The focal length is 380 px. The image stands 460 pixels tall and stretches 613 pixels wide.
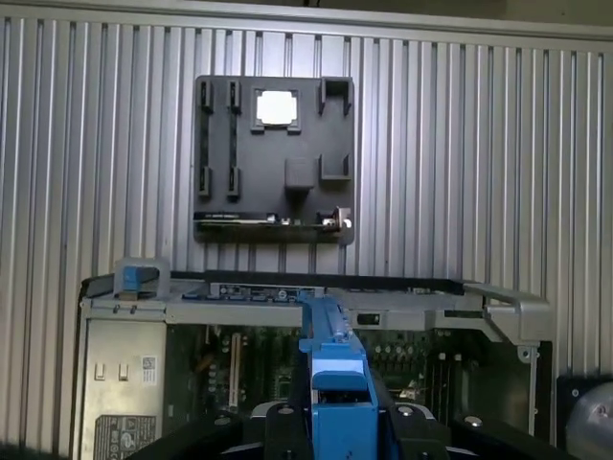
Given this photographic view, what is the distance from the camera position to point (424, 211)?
501mm

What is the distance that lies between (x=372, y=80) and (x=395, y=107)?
0.05 meters

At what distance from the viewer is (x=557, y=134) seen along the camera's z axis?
0.52 m

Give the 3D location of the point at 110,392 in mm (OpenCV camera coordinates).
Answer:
(-165, 133, 315)

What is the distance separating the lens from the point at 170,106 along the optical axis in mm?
487

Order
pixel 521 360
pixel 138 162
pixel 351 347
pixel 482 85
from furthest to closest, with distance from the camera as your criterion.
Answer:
1. pixel 482 85
2. pixel 138 162
3. pixel 521 360
4. pixel 351 347

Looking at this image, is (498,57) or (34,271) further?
(498,57)

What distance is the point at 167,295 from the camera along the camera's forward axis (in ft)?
1.13

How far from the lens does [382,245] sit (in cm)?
49.7

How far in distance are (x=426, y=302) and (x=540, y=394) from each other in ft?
0.41

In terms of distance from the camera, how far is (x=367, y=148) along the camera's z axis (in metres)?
0.50

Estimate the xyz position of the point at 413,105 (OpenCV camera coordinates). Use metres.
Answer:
(0.145, -0.173, 0.506)

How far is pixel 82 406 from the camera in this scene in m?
0.31

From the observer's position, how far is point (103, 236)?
0.47m

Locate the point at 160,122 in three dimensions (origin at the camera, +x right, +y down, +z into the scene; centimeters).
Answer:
(-18.8, -14.5, 48.6)

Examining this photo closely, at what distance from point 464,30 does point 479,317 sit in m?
0.41

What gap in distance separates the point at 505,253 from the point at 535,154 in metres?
0.14

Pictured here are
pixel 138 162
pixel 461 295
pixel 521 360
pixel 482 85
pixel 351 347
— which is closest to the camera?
pixel 351 347

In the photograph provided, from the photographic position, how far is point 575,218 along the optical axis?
51.4 cm

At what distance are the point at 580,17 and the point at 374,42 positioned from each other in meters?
1.45

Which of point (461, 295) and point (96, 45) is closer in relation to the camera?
point (461, 295)

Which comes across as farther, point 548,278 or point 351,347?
point 548,278

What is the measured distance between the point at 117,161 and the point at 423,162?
1.316ft
